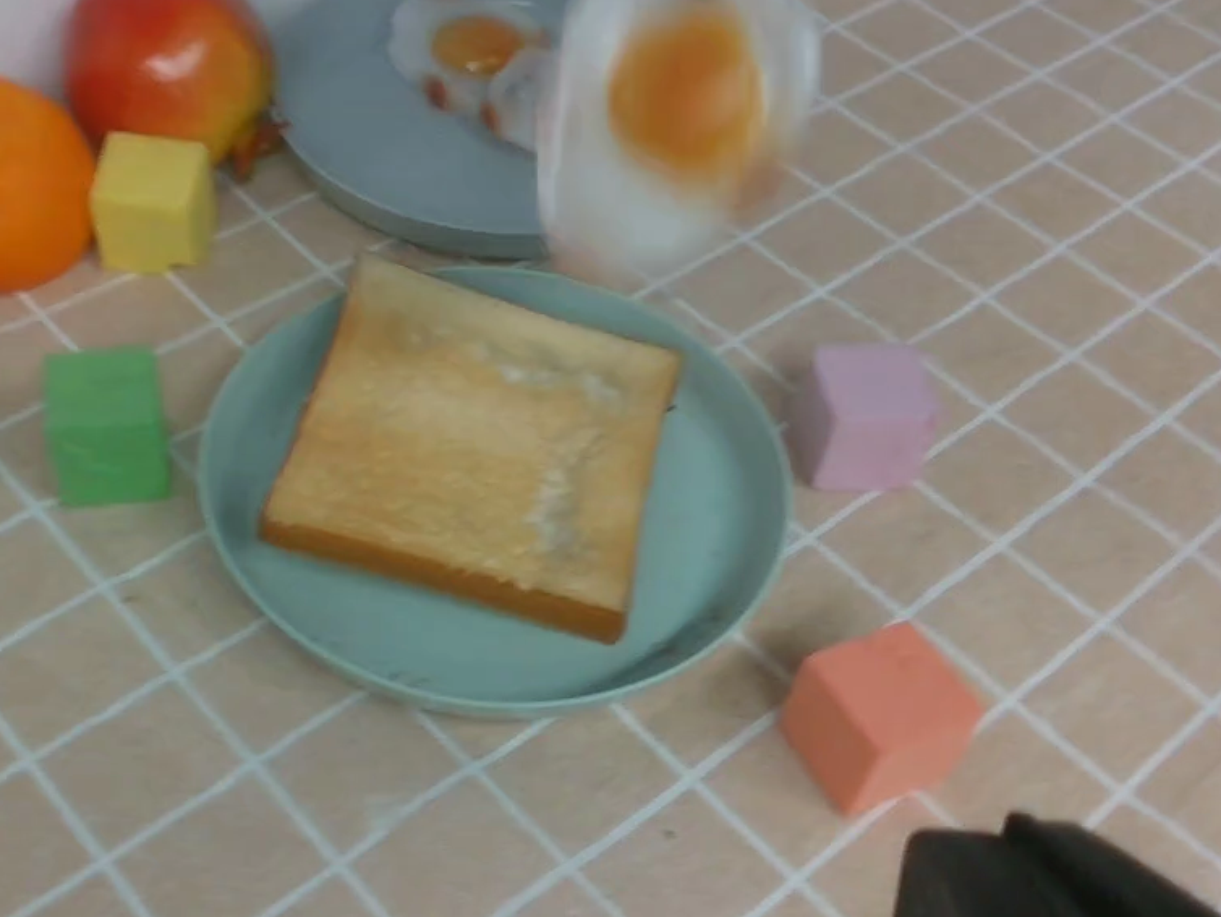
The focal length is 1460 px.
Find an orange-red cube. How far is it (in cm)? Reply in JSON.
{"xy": [878, 713], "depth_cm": 38.9}
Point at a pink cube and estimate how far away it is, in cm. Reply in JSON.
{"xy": [863, 405], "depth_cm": 47.2}
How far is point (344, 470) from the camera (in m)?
0.44
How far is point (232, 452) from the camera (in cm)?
46.9
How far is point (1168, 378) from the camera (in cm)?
55.1
